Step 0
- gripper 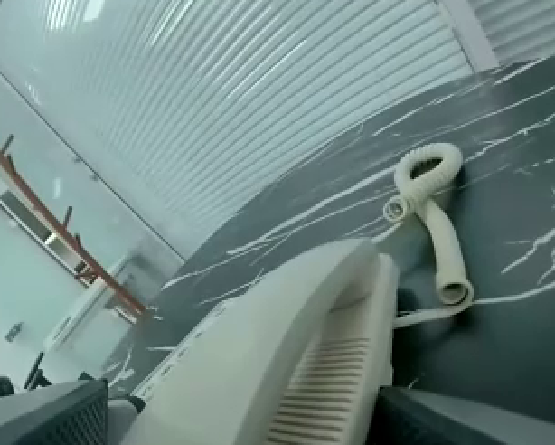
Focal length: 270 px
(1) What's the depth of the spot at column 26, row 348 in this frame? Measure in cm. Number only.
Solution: 180.4
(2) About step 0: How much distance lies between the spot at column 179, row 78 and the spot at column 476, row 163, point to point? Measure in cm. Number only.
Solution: 60.4
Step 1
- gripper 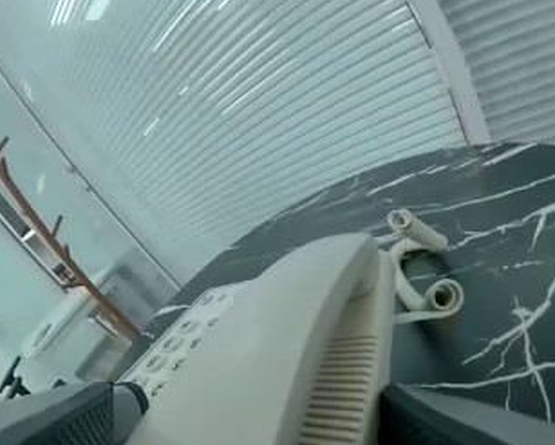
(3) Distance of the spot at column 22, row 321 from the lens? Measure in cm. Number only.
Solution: 184.7
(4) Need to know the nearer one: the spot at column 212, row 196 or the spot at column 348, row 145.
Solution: spot at column 348, row 145
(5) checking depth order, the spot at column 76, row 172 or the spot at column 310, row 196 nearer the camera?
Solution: spot at column 310, row 196
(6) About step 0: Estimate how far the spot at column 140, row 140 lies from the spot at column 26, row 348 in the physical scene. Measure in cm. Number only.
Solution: 268.3
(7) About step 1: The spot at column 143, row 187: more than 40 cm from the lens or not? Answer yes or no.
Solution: yes
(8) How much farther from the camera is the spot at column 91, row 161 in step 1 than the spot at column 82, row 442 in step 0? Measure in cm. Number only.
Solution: 74.7
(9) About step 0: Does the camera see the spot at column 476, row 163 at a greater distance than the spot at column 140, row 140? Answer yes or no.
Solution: no
